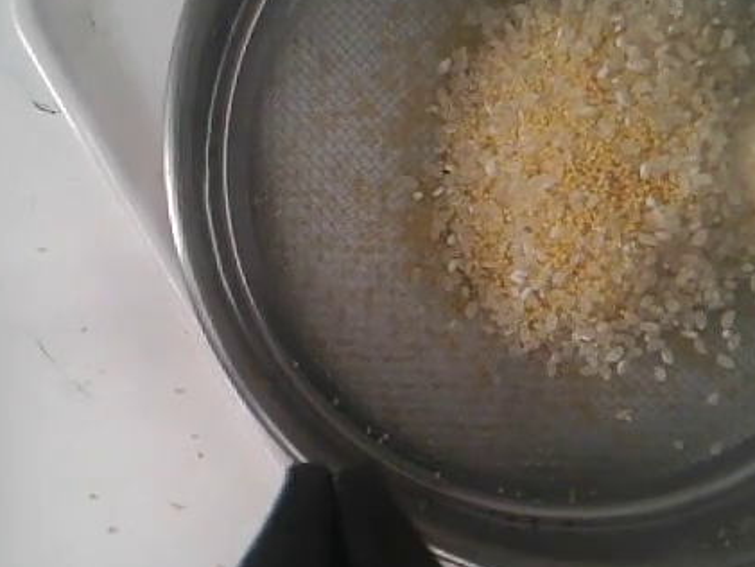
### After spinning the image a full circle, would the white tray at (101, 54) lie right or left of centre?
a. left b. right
a. left

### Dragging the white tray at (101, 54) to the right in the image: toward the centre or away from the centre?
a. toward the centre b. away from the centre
a. toward the centre

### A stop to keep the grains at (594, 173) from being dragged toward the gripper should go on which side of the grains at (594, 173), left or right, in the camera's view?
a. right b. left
b. left

